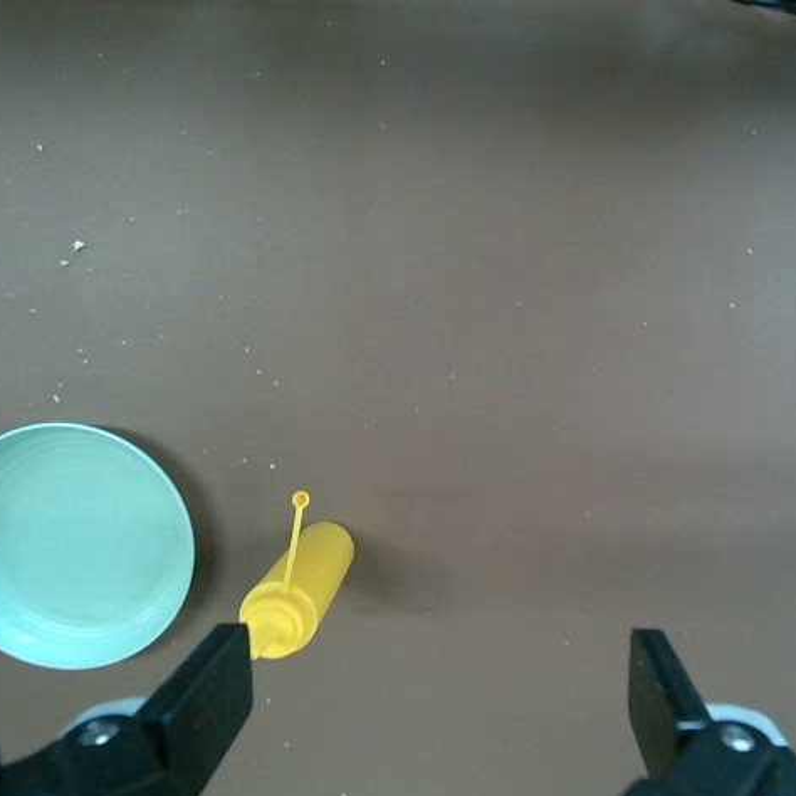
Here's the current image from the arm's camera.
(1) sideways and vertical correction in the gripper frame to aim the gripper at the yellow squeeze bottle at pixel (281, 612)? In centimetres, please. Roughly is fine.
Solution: 11 left and 9 down
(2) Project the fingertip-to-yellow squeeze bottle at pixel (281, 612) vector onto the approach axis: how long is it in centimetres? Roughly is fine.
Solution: 23
